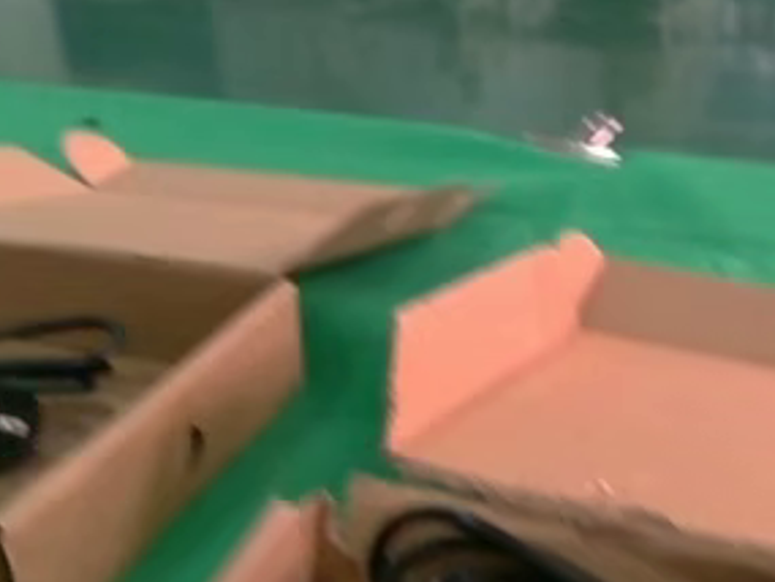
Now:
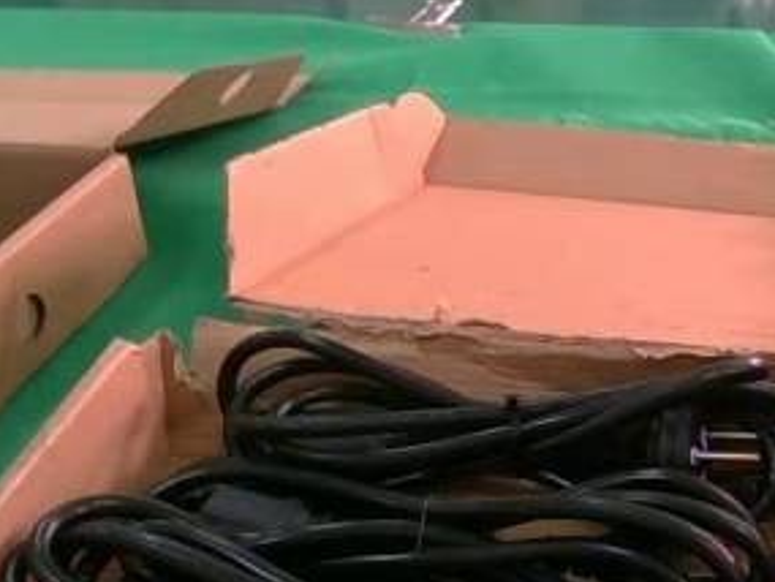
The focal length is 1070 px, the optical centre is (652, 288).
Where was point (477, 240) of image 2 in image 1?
[635, 403]
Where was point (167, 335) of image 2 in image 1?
[324, 498]
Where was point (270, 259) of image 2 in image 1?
[428, 410]
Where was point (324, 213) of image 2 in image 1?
[484, 362]
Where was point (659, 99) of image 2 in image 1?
out of view
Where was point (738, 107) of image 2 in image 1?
out of view
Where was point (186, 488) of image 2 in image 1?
out of view
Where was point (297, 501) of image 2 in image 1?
out of view
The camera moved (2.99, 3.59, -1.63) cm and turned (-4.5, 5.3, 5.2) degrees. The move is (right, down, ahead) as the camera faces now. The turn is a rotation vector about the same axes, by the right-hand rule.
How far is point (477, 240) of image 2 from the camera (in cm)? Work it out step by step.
In image 1: (635, 403)
Lens distortion: small
Corrected for the turn = (635, 403) rotated by (4.5, -5.3, -5.2) degrees = (543, 325)
Parallax in y = 325 - 240 = 85 px
Pixels from centre = 325 - 288 = 37 px
Depth = (focal length * move down - pixels from centre * move ahead) / parallax = (1070 * 3.59 - 37 * (-1.63)) / 85 = (3841.3 - (-60.31)) / 85 = 3901.61 / 85 = 45.9 cm
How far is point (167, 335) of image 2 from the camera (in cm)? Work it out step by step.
In image 1: (324, 498)
Lens distortion: small
Corrected for the turn = (324, 498) rotated by (4.5, -5.3, -5.2) degrees = (235, 451)
Parallax in y = 451 - 335 = 116 px
Pixels from centre = 451 - 288 = 163 px
Depth = (focal length * move down - pixels from centre * move ahead) / parallax = (1070 * 3.59 - 163 * (-1.63)) / 116 = (3841.3 - (-265.69)) / 116 = 4106.99 / 116 = 35.4 cm
